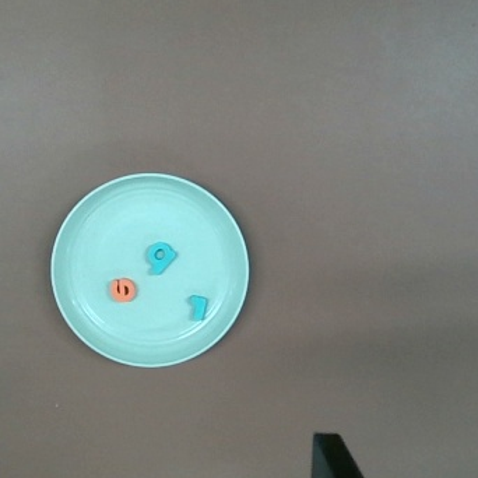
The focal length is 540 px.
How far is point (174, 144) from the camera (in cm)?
55.1
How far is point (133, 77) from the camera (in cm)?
54.0
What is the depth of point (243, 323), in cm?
57.9
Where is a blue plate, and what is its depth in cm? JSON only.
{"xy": [154, 231], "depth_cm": 55.7}
